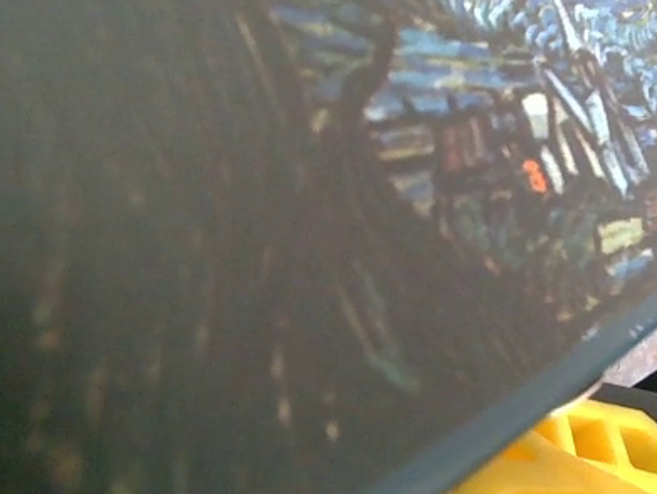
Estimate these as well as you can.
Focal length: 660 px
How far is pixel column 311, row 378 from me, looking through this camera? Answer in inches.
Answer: 1.9 in
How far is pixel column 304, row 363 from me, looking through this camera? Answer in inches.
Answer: 1.9 in
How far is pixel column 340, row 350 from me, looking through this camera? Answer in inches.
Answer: 2.0 in
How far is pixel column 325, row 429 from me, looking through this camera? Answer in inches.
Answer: 1.9 in
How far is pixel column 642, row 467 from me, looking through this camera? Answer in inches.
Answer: 4.9 in
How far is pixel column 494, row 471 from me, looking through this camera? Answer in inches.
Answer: 3.0 in
